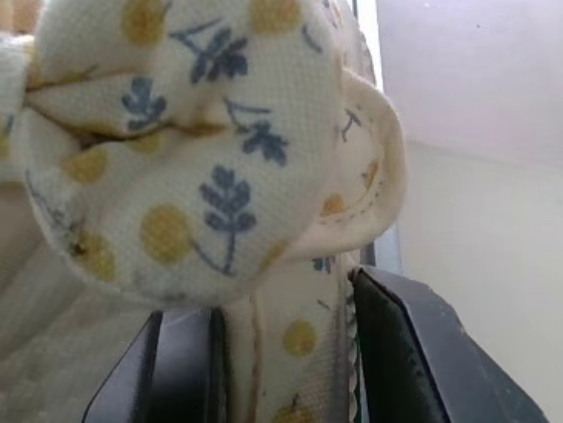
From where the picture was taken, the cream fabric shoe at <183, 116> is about 6 centimetres away.
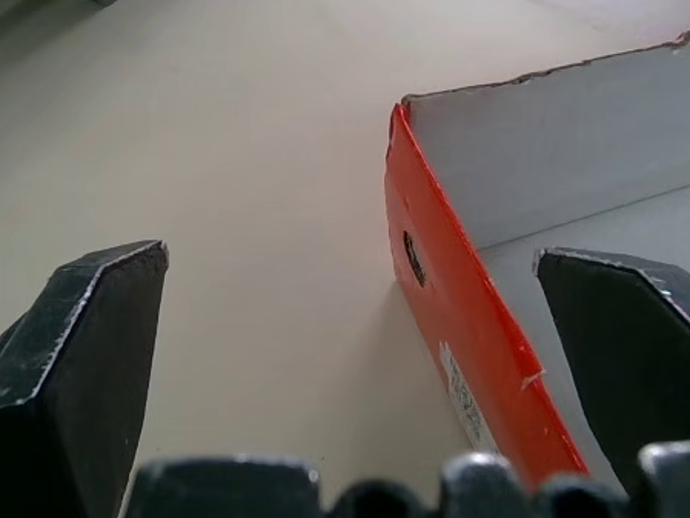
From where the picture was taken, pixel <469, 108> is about 16 centimetres away.
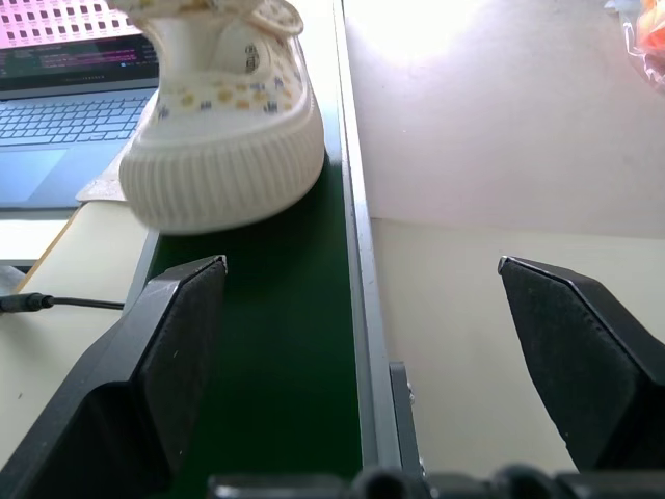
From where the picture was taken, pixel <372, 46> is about 35 centimetres away.
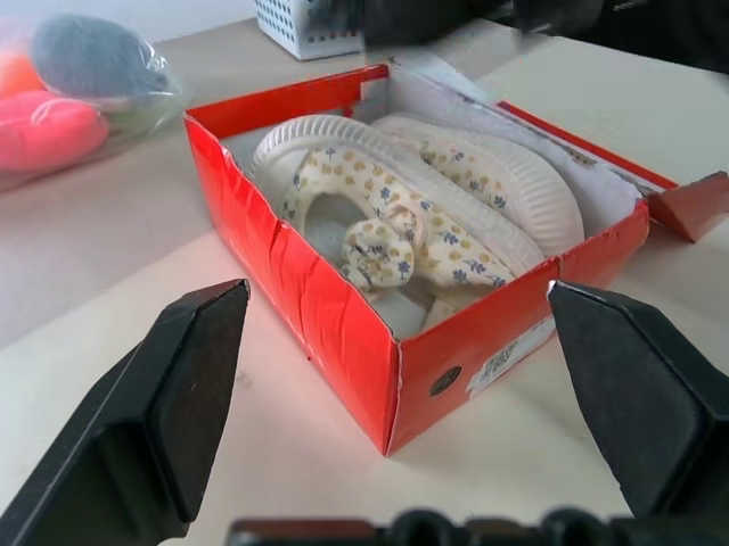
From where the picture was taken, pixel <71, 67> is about 29 centimetres away.
